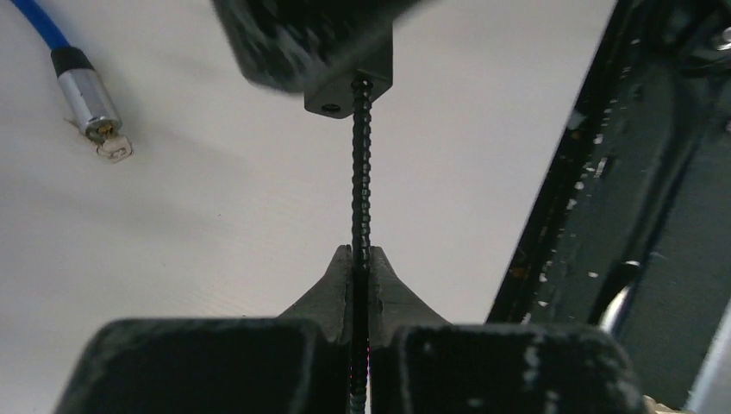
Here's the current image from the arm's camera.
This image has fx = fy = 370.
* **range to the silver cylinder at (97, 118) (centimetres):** 24.5
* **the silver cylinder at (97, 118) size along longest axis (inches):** 1.8
